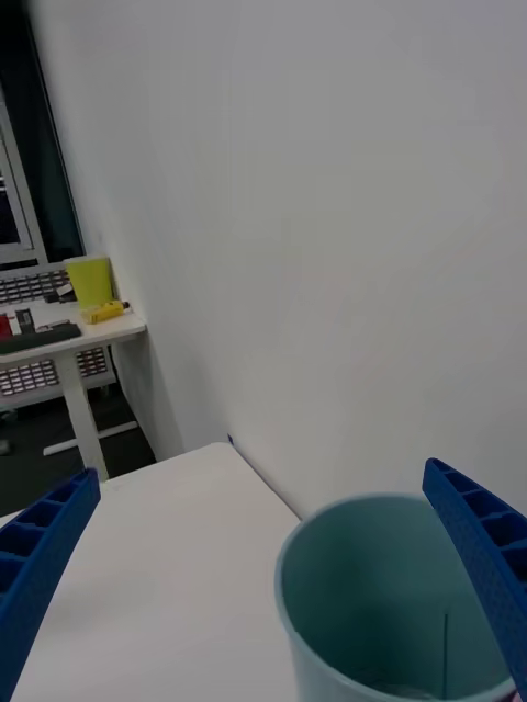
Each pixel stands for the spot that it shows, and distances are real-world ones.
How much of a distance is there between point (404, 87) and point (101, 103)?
1313 millimetres

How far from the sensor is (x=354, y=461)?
1.652ft

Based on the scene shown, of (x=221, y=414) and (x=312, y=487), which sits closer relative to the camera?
(x=312, y=487)

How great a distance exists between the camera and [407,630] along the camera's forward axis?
37.6 cm

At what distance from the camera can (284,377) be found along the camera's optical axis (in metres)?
0.618

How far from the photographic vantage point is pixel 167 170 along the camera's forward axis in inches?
34.45

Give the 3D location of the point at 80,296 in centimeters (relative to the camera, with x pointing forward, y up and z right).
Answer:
(202.8, 27.2, -84.0)

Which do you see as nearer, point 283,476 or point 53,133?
point 283,476

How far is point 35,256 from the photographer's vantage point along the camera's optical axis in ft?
10.485

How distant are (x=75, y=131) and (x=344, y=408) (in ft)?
6.936

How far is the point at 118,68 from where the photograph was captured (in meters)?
1.043

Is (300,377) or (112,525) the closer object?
(300,377)

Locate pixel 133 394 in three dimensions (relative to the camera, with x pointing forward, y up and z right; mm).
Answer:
(2503, -232, -727)

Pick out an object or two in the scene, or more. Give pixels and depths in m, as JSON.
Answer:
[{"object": "desk", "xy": [108, 328], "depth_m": 1.579}, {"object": "light blue bin", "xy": [385, 593], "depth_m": 0.375}]

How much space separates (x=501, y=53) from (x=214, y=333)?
671 mm

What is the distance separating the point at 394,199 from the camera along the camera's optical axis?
0.347 m

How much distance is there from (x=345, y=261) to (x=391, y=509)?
0.232m

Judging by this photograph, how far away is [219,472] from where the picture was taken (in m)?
0.812
